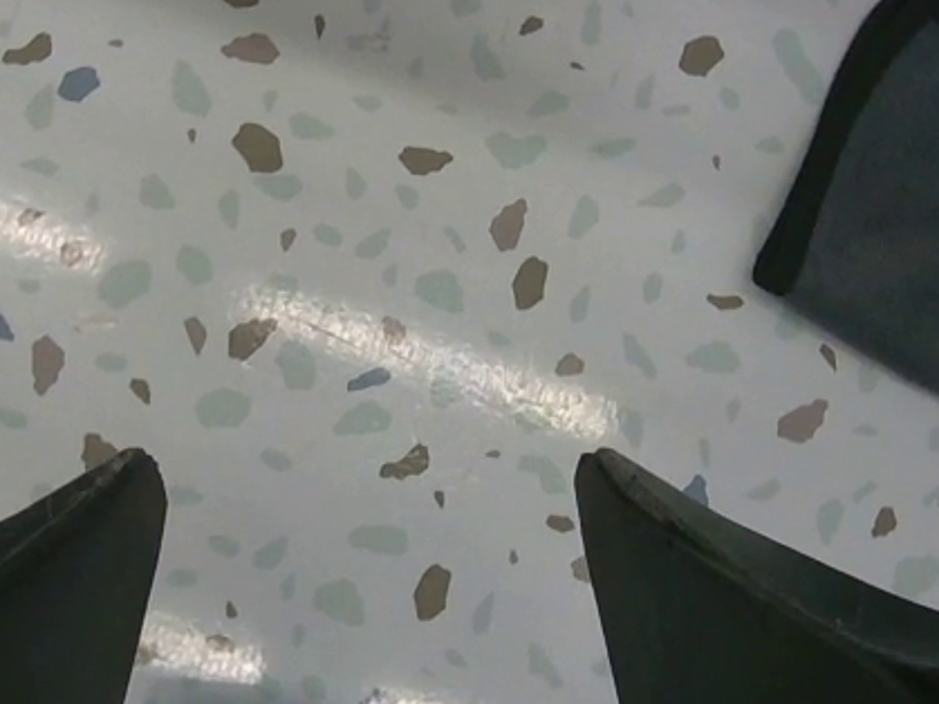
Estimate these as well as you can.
- Measured only along the gripper's pointing direction, how far away from the fingertips is the dark pouch seen at (922, 241)? I need it in centimetres.
- Ignoring sideways offset, the dark pouch seen at (922, 241) is ahead of the fingertips along the gripper's pointing direction by 16.5 centimetres.
- Sideways distance, fingertips to the dark pouch seen at (922, 241)? I need it in centimetres.
- Measured sideways from the fingers, the position of the dark pouch seen at (922, 241) is 20.8 centimetres right.
